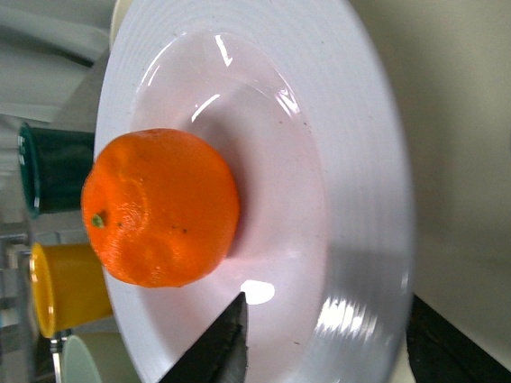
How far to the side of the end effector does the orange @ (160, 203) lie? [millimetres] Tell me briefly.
For the orange @ (160, 203): 59 mm left.
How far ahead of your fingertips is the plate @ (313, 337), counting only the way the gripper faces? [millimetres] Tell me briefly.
The plate @ (313, 337): 7 mm.
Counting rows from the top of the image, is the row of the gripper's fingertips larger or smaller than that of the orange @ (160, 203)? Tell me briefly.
The row number is larger for the gripper's fingertips.
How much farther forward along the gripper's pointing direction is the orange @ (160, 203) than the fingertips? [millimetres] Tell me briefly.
The orange @ (160, 203): 50 mm.
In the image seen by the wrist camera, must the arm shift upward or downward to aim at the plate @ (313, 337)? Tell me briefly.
Down, toward the plate @ (313, 337).
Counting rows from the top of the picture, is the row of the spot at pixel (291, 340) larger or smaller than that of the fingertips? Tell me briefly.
The row number is larger for the spot at pixel (291, 340).
